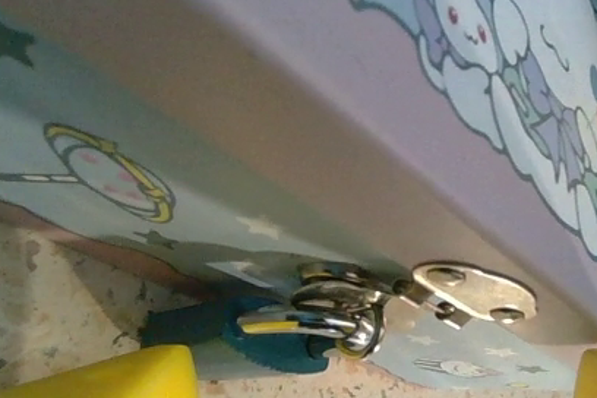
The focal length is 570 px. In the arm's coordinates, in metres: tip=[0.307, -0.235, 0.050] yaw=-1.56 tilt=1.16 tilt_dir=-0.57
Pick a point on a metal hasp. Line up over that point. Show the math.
Metal hasp: at (473, 290)
Where the gripper would land: (230, 383)
Error right in the image ≈ -0.009 m, ignoring height (the point only appears right of the landing spot because of the viewpoint)
Error up in the image ≈ 0.011 m
Image right, in the arm's axes = (cos(yaw), sin(yaw)) = (cos(-1.56), sin(-1.56)) = (0.011, -1.000)
Image up, in the arm's axes = (-sin(yaw), cos(yaw)) = (1.000, 0.011)
Move = error right × image right + error up × image up = -0.009 × (0.011, -1.000) + 0.011 × (1.000, 0.011) = (0.011, 0.009) m
Target = tip + move = (0.307, -0.235) + (0.011, 0.009) = (0.318, -0.226) m
Length of the move = √(0.011² + 0.009²) = 0.014 m
Lined up already (within 0.02 m)? 0.014 < 0.02, so yes
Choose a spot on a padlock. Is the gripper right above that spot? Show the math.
Padlock: at (248, 335)
Where the gripper would land: (230, 383)
Error right in the image ≈ -0.016 m, ignoring height (the point only appears right of the landing spot because of the viewpoint)
Error up in the image ≈ 0.006 m
Image right, in the arm's axes = (cos(yaw), sin(yaw)) = (cos(-1.56), sin(-1.56)) = (0.011, -1.000)
Image up, in the arm's axes = (-sin(yaw), cos(yaw)) = (1.000, 0.011)
Move = error right × image right + error up × image up = -0.016 × (0.011, -1.000) + 0.006 × (1.000, 0.011) = (0.006, 0.016) m
Target = tip + move = (0.307, -0.235) + (0.006, 0.016) = (0.313, -0.219) m
Length of the move = √(0.006² + 0.016²) = 0.017 m
Lined up (within 0.02 m)? 0.017 < 0.02, so yes
